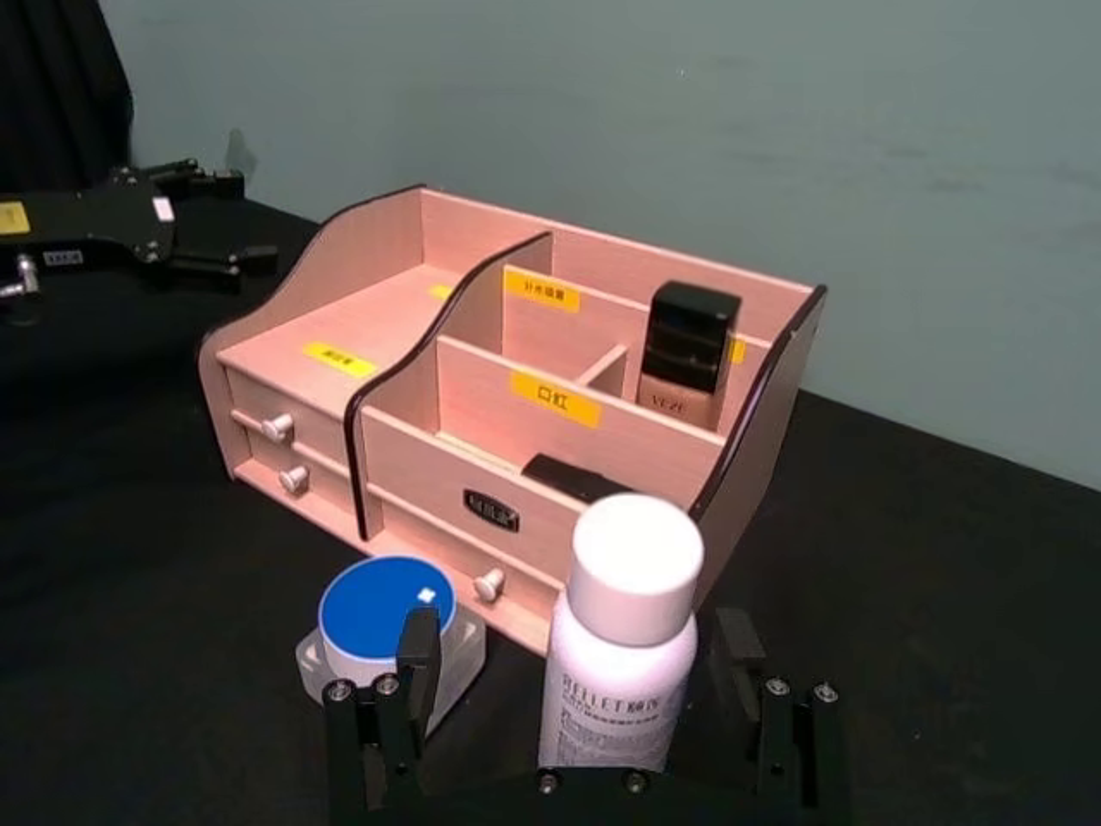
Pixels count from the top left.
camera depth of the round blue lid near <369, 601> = 27 cm
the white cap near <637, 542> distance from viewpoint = 18 cm
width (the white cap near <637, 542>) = 3 cm
